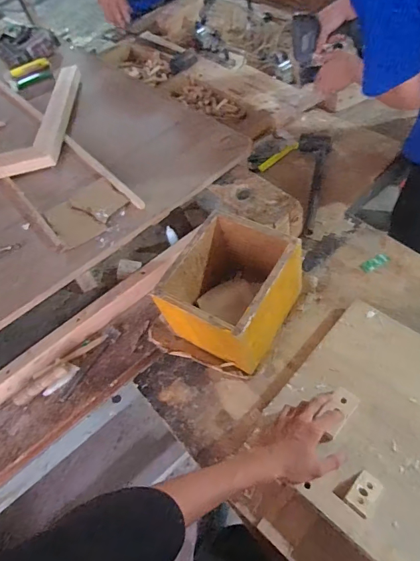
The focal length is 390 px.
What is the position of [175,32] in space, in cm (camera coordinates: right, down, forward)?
(-14.2, -104.9, 167.6)

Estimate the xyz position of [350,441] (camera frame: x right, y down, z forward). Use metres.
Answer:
(0.221, 0.254, 0.592)

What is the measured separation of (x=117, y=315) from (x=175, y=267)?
0.825ft

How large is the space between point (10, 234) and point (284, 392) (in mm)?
681

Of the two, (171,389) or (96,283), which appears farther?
(96,283)

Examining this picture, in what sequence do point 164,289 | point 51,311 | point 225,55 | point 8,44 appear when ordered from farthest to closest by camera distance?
point 8,44
point 225,55
point 51,311
point 164,289

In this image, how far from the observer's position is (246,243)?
0.730m

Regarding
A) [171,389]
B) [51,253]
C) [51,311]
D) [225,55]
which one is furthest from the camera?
[225,55]

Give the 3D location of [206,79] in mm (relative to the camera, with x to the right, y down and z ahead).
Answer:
(-8, -659, 1290)

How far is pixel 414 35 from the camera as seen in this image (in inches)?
25.19

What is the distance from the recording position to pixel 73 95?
3.955 ft

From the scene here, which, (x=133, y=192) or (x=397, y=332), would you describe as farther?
(x=133, y=192)

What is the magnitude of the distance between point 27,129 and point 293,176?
0.825 metres

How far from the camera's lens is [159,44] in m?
1.483

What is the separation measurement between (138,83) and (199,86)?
0.199 meters

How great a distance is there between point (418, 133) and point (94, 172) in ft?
2.436

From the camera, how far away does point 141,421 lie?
1578mm

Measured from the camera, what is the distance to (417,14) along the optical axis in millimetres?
607

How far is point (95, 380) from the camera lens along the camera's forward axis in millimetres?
782

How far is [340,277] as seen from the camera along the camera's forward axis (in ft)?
2.630

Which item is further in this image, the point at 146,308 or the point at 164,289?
the point at 146,308

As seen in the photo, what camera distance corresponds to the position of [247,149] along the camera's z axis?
37.00 inches

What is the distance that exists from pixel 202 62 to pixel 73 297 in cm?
93.2
